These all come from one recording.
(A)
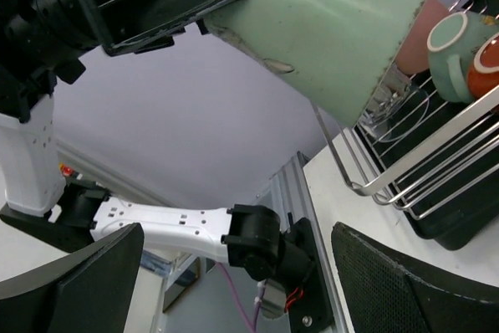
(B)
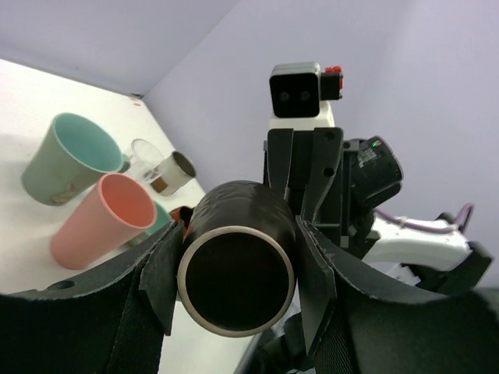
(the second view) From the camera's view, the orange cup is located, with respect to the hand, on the left.
